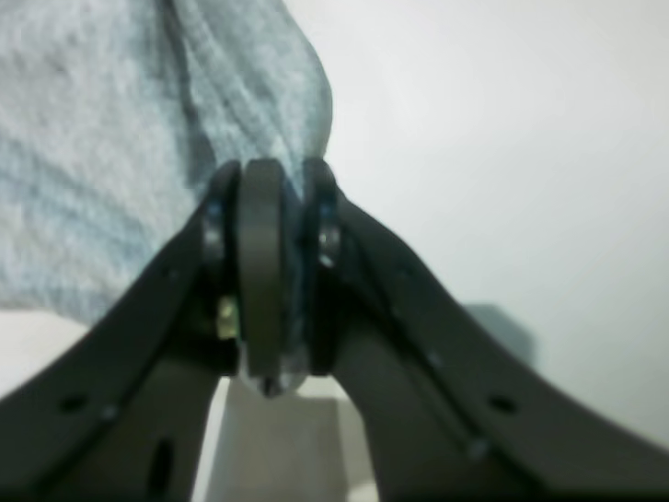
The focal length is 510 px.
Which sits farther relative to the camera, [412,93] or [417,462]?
[412,93]

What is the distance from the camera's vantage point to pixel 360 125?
126mm

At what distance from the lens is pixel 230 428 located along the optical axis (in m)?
0.134

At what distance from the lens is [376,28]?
124mm

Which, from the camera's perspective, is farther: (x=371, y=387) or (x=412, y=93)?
(x=412, y=93)

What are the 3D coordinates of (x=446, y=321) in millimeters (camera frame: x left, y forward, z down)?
(-16, 74, 10)

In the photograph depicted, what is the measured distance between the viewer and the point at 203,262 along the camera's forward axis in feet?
0.283

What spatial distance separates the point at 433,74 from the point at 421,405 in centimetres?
8.7

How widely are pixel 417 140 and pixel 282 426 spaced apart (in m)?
0.081

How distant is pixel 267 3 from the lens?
0.118m

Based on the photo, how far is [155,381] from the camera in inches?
2.57

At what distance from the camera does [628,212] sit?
0.122 meters

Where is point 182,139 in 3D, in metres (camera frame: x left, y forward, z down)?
(0.036, 0.116, -0.026)

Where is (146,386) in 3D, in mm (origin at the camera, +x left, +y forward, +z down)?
(23, 62, 17)

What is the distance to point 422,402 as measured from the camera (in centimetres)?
6.4

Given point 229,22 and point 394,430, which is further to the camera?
point 229,22

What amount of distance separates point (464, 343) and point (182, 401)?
0.138 ft

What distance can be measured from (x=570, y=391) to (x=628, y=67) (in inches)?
3.10

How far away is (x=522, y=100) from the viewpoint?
12.2 cm

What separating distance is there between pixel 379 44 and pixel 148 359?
0.095 meters

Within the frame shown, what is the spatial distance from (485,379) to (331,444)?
3.13 inches
